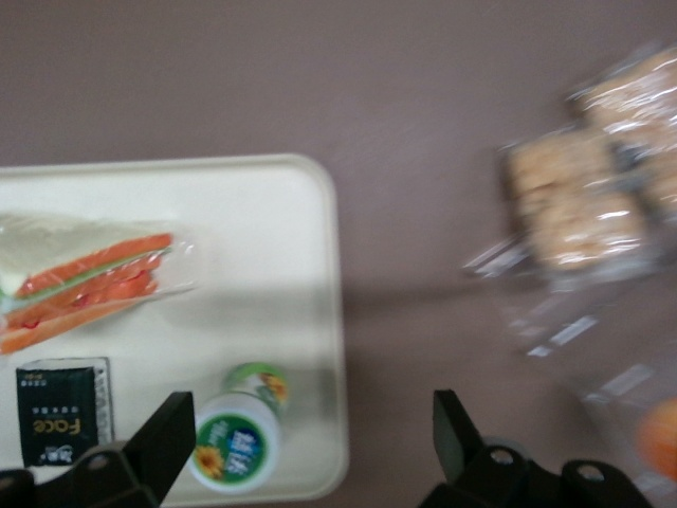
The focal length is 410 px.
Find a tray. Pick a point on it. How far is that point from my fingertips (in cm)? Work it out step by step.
Where the fingertips would meet: pixel (317, 394), depth ≈ 15.5 cm
Tray: pixel (257, 214), depth ≈ 31.3 cm
Forward = object depth − fingertip depth = 31.3 − 15.5 = 15.8 cm
Right of the fingertips ≈ -5.6 cm
Down from the fingertips ≈ -8.4 cm
Straight-line distance = √(forward² + right² + down²) = √(15.8² + (-5.6)² + (-8.4)²) = 18.7 cm
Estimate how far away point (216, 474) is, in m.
0.24
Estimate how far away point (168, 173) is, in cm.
30.8
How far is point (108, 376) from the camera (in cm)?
31.7
